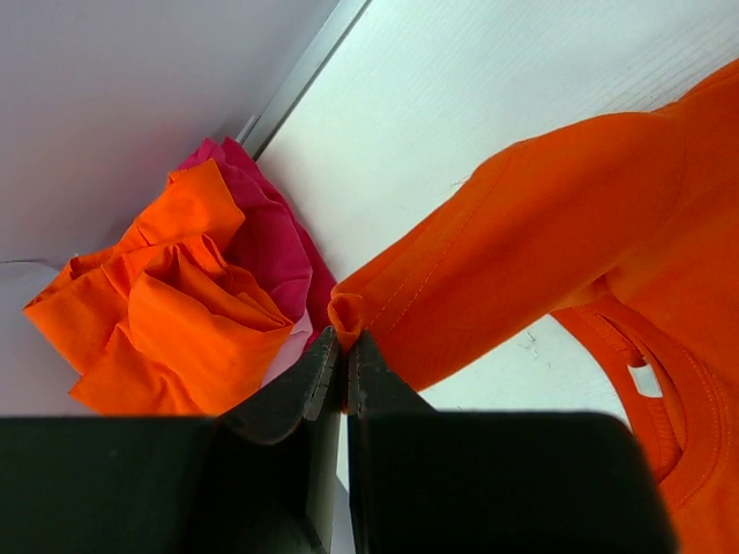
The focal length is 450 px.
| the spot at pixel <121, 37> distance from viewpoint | 11.0 inches |
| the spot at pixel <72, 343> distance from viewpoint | 15.2 inches |
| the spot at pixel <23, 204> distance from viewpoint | 13.8 inches |
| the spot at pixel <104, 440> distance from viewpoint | 1.3 inches |
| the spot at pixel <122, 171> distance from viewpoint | 15.4 inches |
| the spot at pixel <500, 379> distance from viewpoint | 14.5 inches |
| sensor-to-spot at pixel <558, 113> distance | 11.5 inches |
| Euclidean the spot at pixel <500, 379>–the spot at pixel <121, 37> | 14.2 inches |
